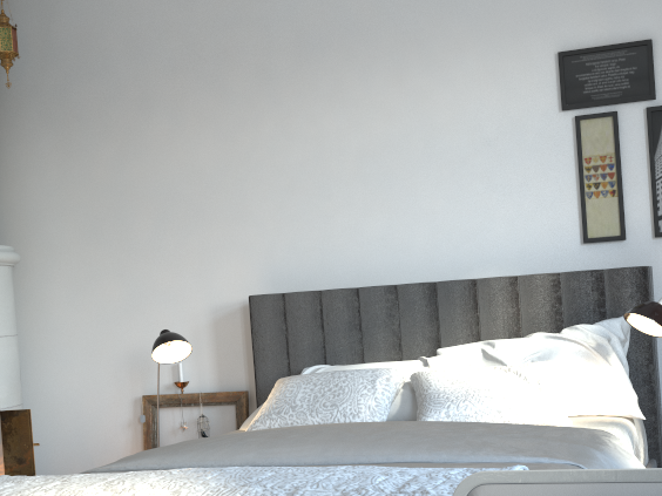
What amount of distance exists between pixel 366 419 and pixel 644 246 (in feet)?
4.39

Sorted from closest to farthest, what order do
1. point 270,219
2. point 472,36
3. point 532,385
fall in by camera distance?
point 532,385
point 472,36
point 270,219

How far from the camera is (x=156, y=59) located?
4846mm

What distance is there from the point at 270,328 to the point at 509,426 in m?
1.57

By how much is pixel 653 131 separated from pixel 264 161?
167 cm

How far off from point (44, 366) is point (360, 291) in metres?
1.73

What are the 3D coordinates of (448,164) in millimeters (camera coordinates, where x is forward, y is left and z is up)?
(4287, -487, 343)

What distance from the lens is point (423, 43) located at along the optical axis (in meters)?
4.34

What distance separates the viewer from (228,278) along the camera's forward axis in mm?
4687

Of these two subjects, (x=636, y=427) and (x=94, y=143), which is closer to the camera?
(x=636, y=427)

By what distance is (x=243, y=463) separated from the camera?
3006 millimetres

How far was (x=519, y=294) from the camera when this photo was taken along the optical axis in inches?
157

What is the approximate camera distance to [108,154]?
4945 millimetres

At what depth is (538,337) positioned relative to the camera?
3830 millimetres

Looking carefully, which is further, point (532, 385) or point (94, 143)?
point (94, 143)

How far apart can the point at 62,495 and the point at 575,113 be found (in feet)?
8.25

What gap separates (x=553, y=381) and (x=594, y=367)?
20 centimetres

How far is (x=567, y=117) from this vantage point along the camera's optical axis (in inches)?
161

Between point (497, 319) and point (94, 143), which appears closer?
point (497, 319)

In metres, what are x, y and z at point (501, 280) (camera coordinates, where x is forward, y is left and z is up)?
(4.02, -0.67, -0.13)

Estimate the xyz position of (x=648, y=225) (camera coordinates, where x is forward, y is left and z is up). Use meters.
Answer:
(3.96, -1.23, 0.09)

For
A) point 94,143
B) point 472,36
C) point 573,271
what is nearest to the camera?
point 573,271

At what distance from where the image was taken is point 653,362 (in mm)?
3784
